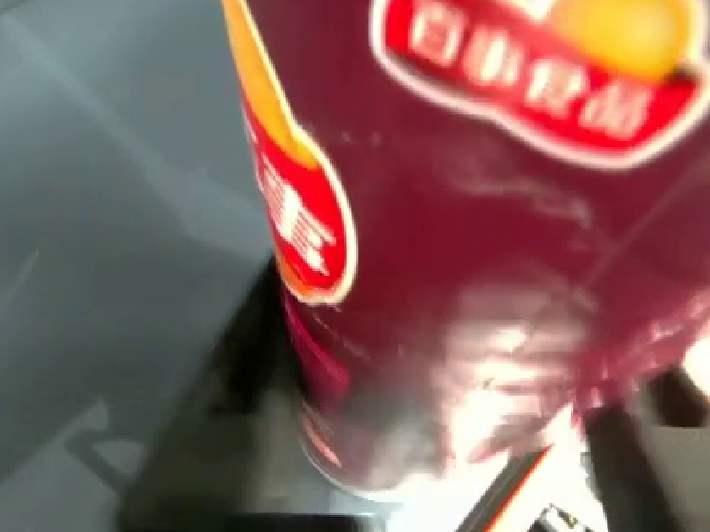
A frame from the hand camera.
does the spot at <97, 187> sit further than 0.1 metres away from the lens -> Yes
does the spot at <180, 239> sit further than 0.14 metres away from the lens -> Yes
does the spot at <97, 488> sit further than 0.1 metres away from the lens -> Yes
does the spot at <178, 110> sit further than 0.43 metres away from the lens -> No
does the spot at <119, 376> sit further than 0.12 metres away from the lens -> Yes
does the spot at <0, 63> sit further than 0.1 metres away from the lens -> Yes
